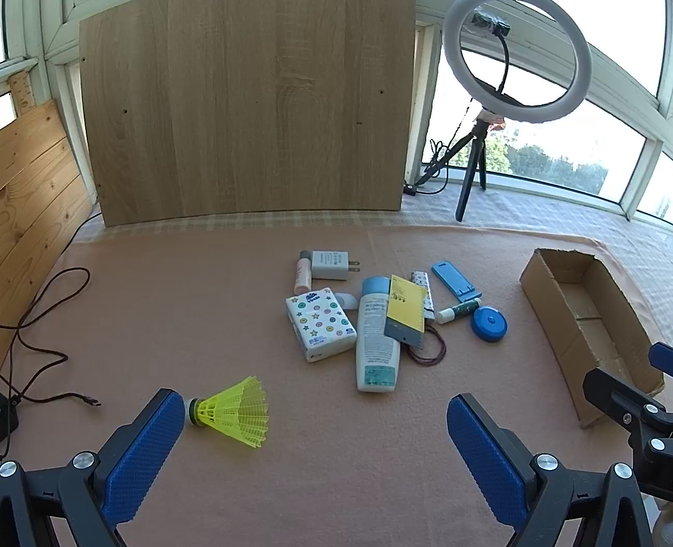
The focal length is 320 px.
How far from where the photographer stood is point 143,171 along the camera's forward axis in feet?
1.46

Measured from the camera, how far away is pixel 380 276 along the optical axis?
425 millimetres

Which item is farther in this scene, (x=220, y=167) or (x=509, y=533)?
(x=220, y=167)

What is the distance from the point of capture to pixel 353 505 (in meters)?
0.22

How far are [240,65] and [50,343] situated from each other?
1.575 ft

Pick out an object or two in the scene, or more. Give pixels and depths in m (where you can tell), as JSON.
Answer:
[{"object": "cloth", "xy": [315, 489], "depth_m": 0.226}, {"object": "shuttlecock", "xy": [238, 414]}, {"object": "tissue pack", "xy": [320, 324], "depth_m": 0.324}]

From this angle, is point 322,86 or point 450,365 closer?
point 450,365

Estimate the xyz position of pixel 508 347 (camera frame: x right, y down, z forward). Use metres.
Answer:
(0.217, 0.088, 0.350)

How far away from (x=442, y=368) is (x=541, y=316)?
187 mm

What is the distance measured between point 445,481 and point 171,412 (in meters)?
0.26

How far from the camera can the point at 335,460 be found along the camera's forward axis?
247mm

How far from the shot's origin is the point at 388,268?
43.8 cm

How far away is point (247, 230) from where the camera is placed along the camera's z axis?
1.585ft

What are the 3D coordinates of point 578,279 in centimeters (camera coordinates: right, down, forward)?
(42.8, 0.1, 44.2)

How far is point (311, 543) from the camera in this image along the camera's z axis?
0.621 feet

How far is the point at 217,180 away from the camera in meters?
0.48

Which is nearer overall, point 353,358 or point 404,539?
point 404,539

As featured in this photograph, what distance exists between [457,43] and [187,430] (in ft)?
2.14
